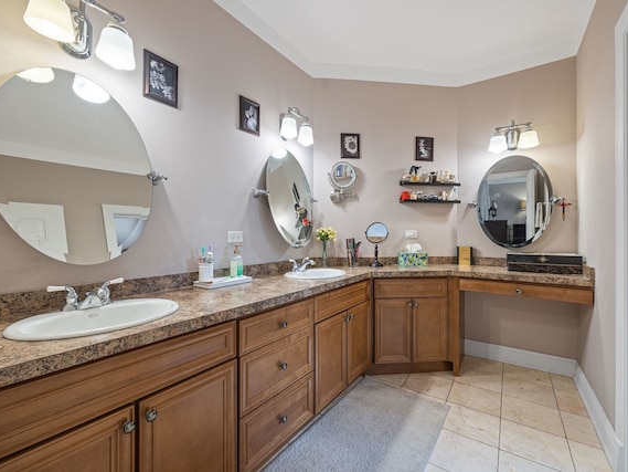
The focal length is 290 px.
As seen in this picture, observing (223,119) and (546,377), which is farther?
(546,377)

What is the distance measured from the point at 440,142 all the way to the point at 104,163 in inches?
112

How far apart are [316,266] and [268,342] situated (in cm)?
132

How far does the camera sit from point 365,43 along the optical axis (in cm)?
253

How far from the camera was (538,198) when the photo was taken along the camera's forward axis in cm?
259

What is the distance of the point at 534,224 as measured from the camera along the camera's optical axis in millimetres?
2597

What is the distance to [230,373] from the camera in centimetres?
126

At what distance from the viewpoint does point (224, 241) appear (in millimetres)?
1952

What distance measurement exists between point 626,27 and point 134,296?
2757mm

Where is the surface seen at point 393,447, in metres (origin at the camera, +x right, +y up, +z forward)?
(0.46, -1.21, 1.65)

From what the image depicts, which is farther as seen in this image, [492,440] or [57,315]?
[492,440]

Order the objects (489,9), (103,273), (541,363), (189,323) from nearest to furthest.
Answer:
(189,323) → (103,273) → (489,9) → (541,363)

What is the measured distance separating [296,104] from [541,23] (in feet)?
6.68

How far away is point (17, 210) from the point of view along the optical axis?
44.2 inches

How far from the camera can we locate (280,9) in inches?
83.5

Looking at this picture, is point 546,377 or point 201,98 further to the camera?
point 546,377

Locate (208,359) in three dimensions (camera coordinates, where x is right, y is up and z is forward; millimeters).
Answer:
(-429, -500, 1166)

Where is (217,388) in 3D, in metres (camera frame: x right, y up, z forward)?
(-0.40, -0.64, 1.21)

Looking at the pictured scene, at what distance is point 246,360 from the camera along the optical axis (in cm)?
134

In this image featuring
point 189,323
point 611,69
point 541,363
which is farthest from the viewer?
point 541,363

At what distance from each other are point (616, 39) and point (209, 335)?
251cm

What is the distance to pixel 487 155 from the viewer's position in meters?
2.82

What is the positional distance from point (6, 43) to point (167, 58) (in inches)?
27.4
